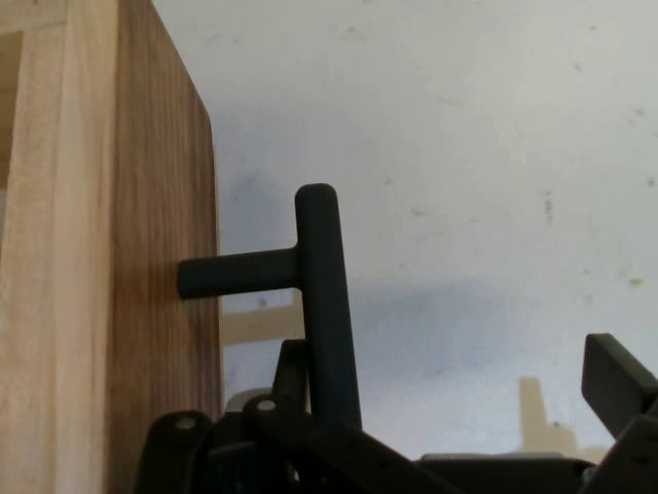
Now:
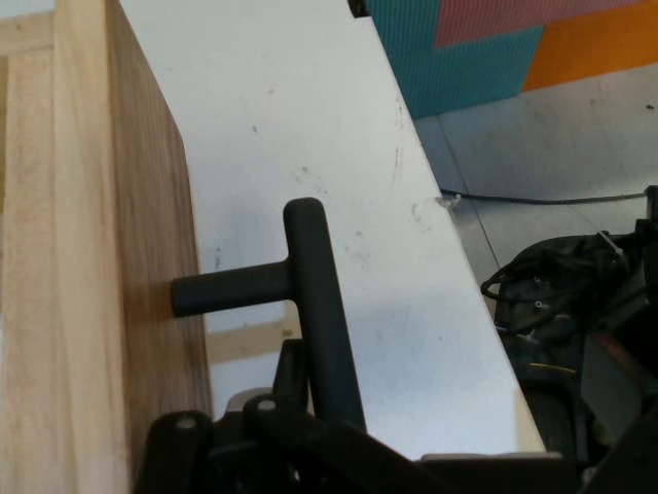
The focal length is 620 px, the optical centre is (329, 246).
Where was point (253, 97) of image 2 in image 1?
[567, 33]
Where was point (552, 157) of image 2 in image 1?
out of view
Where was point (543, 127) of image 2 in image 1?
out of view
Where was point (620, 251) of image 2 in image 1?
out of view
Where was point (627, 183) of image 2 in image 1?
out of view
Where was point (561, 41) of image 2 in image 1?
out of view
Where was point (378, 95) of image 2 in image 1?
out of view
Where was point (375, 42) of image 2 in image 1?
out of view
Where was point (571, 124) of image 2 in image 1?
out of view
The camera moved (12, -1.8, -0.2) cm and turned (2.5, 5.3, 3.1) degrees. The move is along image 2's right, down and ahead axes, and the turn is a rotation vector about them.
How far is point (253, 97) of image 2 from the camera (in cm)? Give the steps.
Match in image 1: (567, 33)
Lens distortion: small
With the camera's turn undone = (567, 33) rotated by (-2.5, -5.3, -3.1) degrees = (490, 58)
Disparity in x = 490 - 253 = 237 px
Pixels from centre = 490 - 329 = 161 px
Depth = (focal length * move right - pixels from centre * move ahead) / disparity = (620 * 12 - 161 * (-0.2)) / 237 = (7440 - (-32.2)) / 237 = 7472.2 / 237 = 31.5 cm
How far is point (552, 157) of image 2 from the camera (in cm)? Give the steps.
Match in image 1: out of view, so can't triangulate
Depth by eye: about 96.7 cm
